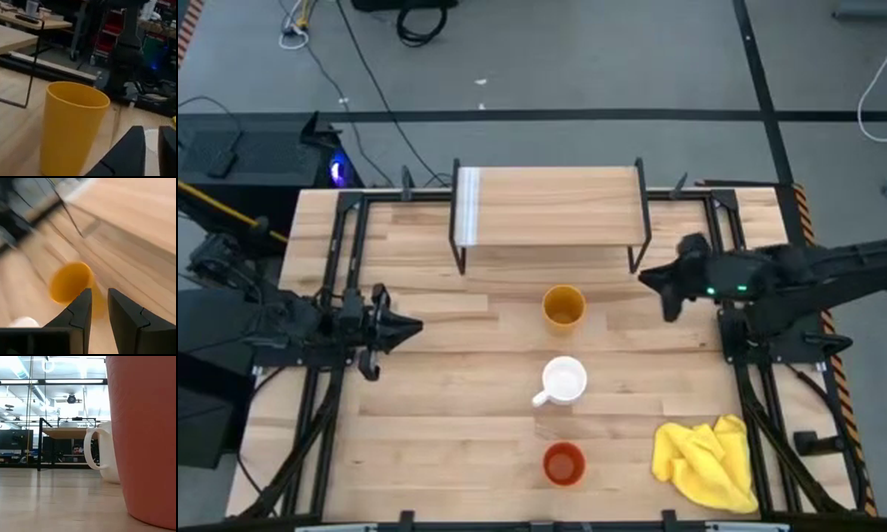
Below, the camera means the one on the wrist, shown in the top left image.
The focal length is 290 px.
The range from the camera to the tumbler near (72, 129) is 14 inches.
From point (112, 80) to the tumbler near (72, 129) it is 16 inches.
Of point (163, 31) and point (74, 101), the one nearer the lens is point (74, 101).
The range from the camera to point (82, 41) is 158 inches.
